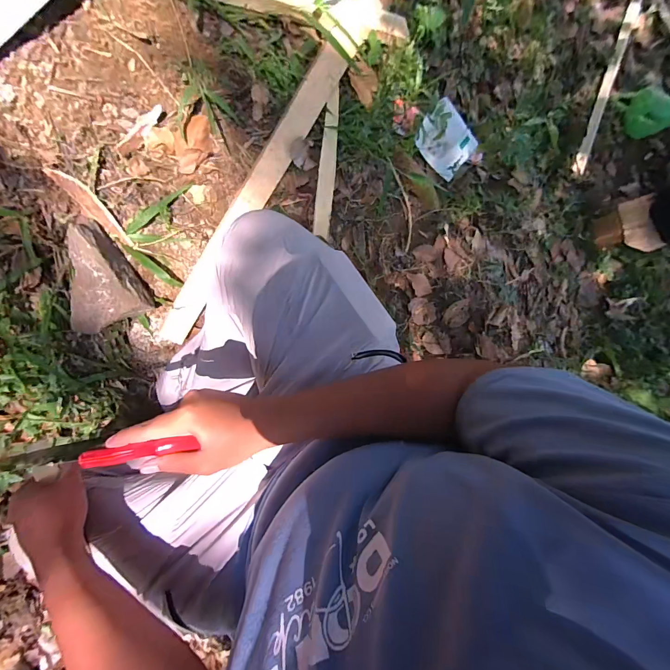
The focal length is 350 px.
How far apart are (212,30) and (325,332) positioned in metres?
0.576

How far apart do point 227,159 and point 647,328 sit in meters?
1.575

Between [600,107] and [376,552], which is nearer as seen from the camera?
[376,552]

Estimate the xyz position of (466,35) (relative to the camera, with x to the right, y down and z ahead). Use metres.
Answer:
(0.409, -0.932, 1.088)

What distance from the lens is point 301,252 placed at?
51.4 centimetres

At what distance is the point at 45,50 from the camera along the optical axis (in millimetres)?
521

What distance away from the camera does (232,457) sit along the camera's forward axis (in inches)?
14.75

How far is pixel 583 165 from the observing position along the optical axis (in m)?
1.347

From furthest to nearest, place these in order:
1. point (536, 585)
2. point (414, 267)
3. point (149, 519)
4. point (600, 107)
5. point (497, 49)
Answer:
1. point (600, 107)
2. point (497, 49)
3. point (414, 267)
4. point (149, 519)
5. point (536, 585)

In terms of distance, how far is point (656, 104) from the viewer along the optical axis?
4.343 ft

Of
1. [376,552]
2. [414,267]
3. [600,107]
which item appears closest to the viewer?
[376,552]

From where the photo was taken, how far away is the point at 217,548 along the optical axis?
467 mm

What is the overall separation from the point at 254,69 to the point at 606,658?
32.06 inches

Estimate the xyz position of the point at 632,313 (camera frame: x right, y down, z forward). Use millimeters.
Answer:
(1137, -81, 1335)

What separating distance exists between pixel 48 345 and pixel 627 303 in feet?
5.892

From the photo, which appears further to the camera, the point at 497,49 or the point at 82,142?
the point at 497,49

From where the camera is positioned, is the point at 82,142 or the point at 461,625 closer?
the point at 461,625

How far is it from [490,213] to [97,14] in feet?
3.371

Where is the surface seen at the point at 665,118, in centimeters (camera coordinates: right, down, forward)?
(125.3, -81.9, 132.4)

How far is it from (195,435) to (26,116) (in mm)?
565

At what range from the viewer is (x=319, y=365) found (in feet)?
1.636

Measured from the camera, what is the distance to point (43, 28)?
521 millimetres

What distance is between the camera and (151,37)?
1.834ft
